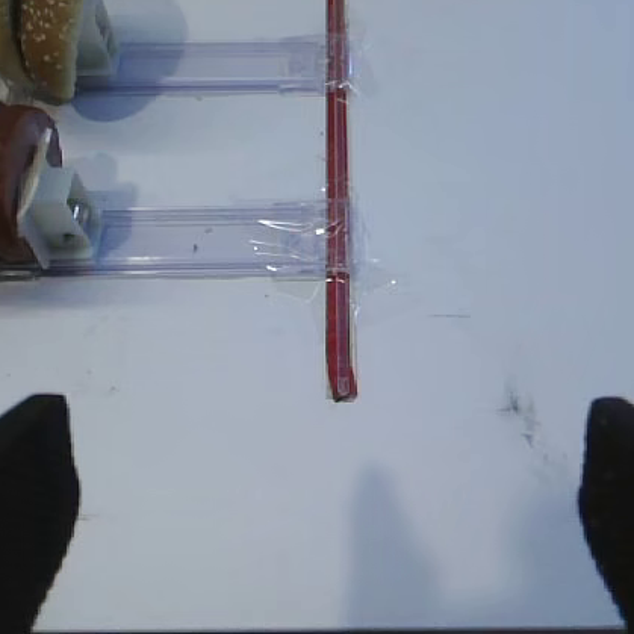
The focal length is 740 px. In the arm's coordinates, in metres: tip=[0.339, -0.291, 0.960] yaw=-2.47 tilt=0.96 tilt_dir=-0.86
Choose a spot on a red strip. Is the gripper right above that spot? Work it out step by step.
Red strip: pixel (335, 136)
Where the gripper would land: (353, 604)
Offset right in the picture: about -0.005 m
Offset up in the picture: about 0.214 m
Picture right, in the arm's axes = (cos(yaw), sin(yaw)) = (cos(-2.47), sin(-2.47)) = (-0.783, -0.622)
Picture up, in the arm's axes = (-sin(yaw), cos(yaw)) = (0.622, -0.783)
Move = offset right * picture right + offset up * picture up = -0.005 * (-0.783, -0.622) + 0.214 * (0.622, -0.783) = (0.137, -0.164) m
Goal = tip + move = (0.339, -0.291) + (0.137, -0.164) = (0.476, -0.455) m
Length of the move = sqrt(0.137^2 + (-0.164)^2) = 0.214 m
Lined up (within 0.02 m)? 0.214 >= 0.02, so no
